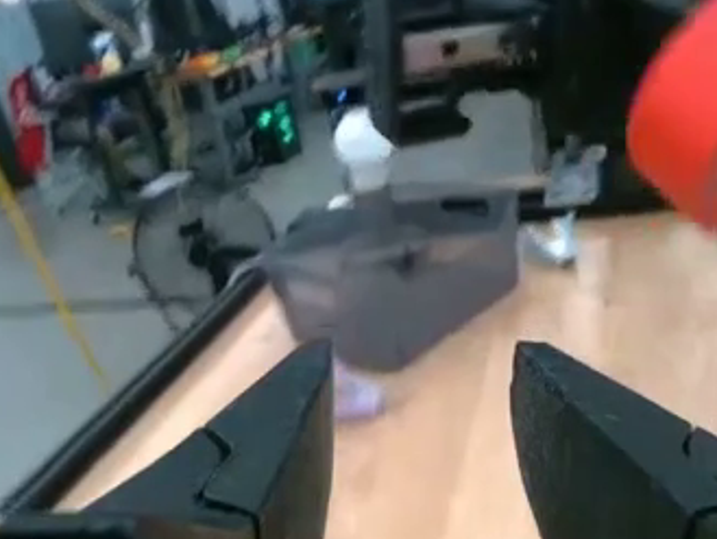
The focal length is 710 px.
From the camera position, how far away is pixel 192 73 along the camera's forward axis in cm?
450.9

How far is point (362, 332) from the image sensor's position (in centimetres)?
50.7

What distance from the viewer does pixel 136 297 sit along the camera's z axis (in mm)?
3347

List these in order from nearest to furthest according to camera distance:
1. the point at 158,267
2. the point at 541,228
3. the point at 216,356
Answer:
the point at 216,356, the point at 541,228, the point at 158,267

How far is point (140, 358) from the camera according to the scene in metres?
2.71

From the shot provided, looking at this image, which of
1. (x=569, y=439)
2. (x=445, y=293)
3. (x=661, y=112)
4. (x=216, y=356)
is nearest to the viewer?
(x=569, y=439)

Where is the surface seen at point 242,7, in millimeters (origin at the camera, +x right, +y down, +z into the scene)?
(-865, -1954, 5175)

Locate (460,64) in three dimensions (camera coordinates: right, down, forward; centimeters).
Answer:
(3.0, -6.1, 20.9)

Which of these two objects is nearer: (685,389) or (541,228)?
(685,389)

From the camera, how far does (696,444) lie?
7.2 centimetres

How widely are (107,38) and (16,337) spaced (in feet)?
7.64

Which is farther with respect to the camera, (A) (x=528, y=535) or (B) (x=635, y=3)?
(A) (x=528, y=535)

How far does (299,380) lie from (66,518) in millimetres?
53

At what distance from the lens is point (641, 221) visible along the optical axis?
0.67 meters

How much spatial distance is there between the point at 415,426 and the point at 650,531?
39.0 cm

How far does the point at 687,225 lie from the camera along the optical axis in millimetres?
637

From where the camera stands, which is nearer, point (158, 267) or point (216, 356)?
point (216, 356)

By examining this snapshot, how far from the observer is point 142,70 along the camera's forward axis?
446.7cm

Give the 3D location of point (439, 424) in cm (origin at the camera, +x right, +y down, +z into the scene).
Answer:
(5.0, 9.6, 44.4)

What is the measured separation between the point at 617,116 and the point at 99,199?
16.639ft

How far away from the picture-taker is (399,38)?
0.19 metres

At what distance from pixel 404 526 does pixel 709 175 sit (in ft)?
0.89

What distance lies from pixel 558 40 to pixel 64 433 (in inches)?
96.18
